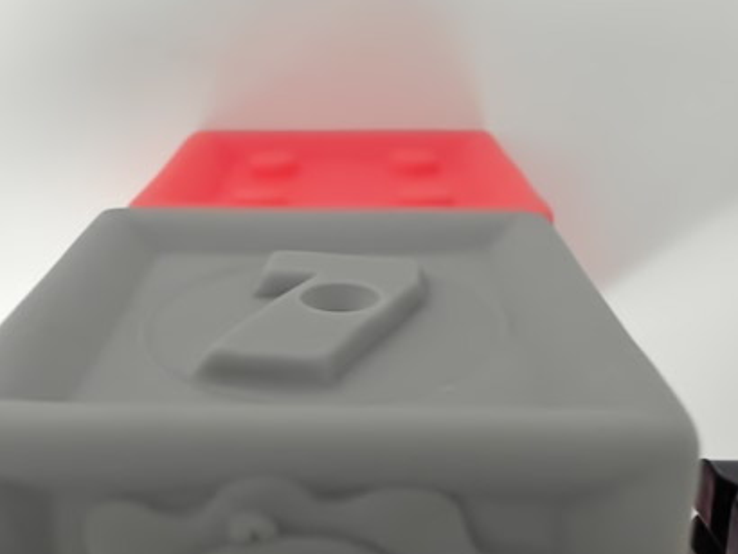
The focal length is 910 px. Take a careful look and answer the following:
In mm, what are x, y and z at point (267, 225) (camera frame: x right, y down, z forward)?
(-11, -6, 102)

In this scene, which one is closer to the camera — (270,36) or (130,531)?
(130,531)

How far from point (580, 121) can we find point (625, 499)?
0.350 ft

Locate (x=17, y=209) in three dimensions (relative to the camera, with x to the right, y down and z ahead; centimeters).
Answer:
(-6.6, -1.3, 16.9)

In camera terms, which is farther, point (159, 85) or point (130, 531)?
point (159, 85)

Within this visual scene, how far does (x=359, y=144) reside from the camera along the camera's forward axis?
6.32 inches

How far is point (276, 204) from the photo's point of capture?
0.426 feet

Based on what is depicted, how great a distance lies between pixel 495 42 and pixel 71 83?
7.6 centimetres

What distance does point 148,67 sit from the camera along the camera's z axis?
16.1 cm

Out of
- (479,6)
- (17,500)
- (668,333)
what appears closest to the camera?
(17,500)

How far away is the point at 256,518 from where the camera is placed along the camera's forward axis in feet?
0.218

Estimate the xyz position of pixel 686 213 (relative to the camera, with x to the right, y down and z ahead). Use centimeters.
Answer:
(5.9, -1.2, 17.1)

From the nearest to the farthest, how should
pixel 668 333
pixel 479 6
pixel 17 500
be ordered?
pixel 17 500, pixel 479 6, pixel 668 333

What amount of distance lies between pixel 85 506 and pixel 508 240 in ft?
0.183

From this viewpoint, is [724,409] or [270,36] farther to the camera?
[724,409]

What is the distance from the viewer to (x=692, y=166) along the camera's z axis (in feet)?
0.550

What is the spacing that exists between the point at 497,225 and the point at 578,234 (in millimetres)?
72

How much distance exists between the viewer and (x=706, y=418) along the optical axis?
18.5cm

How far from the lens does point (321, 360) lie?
0.075 m

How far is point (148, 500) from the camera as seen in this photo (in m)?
0.066

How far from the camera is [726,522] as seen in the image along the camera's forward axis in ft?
0.335

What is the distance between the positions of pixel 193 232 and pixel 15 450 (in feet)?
0.132
